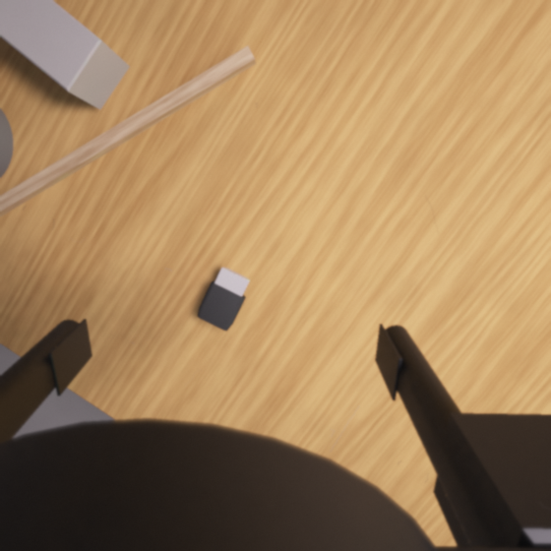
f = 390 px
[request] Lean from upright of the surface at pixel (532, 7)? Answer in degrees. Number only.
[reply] 90
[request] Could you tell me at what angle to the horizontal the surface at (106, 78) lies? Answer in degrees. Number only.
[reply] 90
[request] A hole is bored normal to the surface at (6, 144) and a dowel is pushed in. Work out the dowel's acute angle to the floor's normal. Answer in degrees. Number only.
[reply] 84
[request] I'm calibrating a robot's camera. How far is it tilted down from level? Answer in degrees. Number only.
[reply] 81
